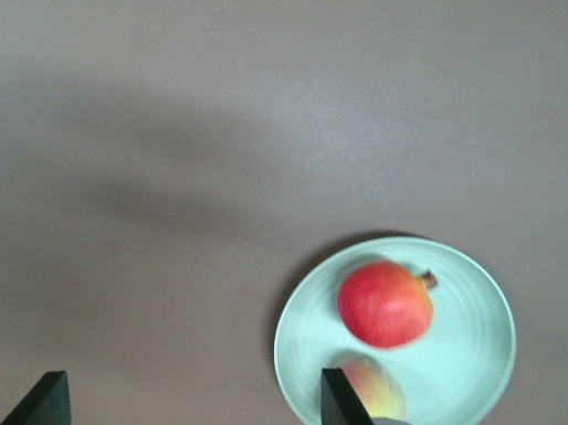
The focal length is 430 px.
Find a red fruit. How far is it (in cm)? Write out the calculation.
Location: (384, 303)
Edge pixels: (339, 290), (431, 317)
Span in pixels = sqrt((431 - 339)^2 + (317 - 290)^2) = 96 px
True span: about 7.9 cm
Distance = focal length * true span / span in pixels = 430 * 7.9 / 96 = 35.4 cm
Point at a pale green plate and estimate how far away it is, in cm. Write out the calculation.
Location: (453, 373)
Edge pixels: (277, 327), (515, 350)
Span in pixels = sqrt((515 - 277)^2 + (350 - 327)^2) = 239 px
True span: about 22.9 cm
Distance = focal length * true span / span in pixels = 430 * 22.9 / 239 = 41.2 cm
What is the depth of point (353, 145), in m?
0.393
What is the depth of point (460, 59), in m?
0.372
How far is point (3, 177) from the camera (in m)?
0.421
